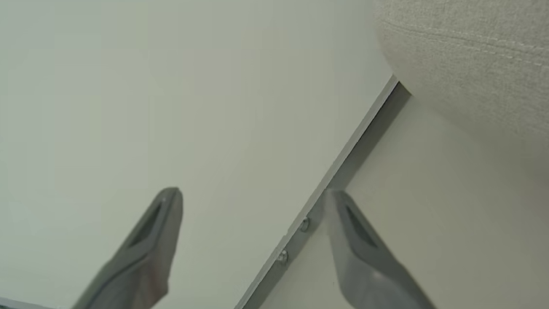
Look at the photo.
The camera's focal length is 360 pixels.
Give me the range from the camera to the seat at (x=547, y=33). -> 208 millimeters.
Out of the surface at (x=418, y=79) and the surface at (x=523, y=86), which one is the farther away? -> The surface at (x=418, y=79).
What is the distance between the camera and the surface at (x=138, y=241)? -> 87 millimeters.
